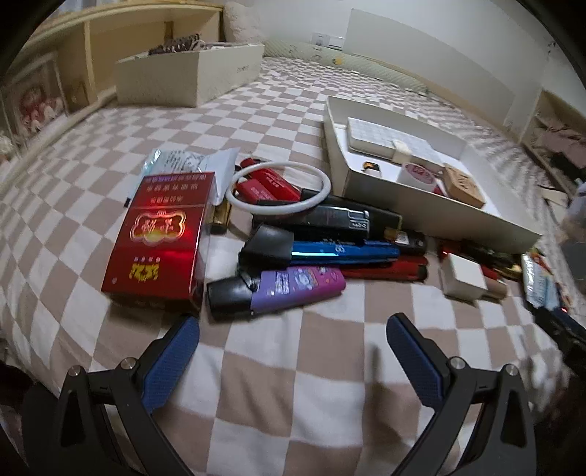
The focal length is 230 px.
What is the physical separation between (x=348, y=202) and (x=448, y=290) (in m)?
0.11

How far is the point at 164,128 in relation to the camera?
0.25 metres

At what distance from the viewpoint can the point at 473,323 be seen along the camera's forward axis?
0.13 metres

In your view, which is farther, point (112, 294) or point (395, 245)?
point (395, 245)

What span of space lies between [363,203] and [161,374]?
0.546 ft

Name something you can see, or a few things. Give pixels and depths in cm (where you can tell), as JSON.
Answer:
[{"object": "red cigarette pack", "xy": [161, 234], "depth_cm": 10.8}, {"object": "purple lighter", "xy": [278, 291], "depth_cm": 12.2}, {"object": "blue lighter", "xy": [330, 253], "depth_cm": 13.9}, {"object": "white tray", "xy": [432, 200], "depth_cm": 14.8}, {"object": "white storage box", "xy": [190, 77], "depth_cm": 28.2}, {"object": "white ring", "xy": [278, 185]}]

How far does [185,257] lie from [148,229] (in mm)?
32

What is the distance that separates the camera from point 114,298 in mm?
94

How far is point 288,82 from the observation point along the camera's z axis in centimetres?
49.9

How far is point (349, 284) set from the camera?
0.481 feet

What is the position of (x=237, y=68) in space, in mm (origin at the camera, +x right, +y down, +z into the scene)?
(-121, -416, 376)

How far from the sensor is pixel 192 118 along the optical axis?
0.28m

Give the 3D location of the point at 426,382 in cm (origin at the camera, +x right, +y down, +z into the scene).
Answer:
(5.2, 5.0, 6.3)

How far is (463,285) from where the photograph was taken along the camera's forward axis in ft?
0.46

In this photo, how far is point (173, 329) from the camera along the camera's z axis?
0.09m

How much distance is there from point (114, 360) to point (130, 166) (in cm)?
19.9

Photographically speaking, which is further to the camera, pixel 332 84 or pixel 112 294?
pixel 332 84

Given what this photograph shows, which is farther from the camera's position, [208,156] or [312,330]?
[208,156]
